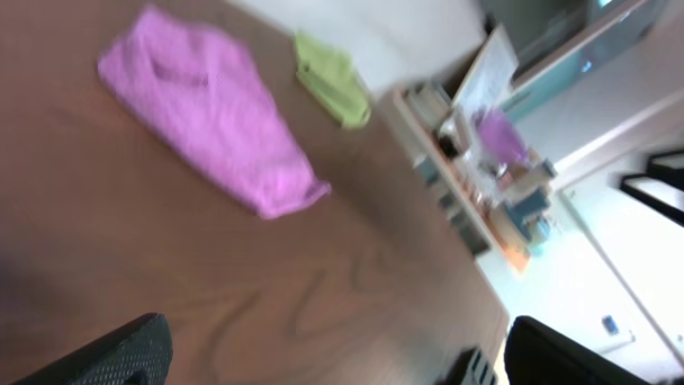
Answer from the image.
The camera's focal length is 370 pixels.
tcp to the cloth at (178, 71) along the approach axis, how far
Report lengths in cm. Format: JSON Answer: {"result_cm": 35.7}
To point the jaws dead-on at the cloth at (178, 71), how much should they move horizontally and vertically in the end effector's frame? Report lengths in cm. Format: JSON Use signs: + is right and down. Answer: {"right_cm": -17.4, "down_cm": -2.6}
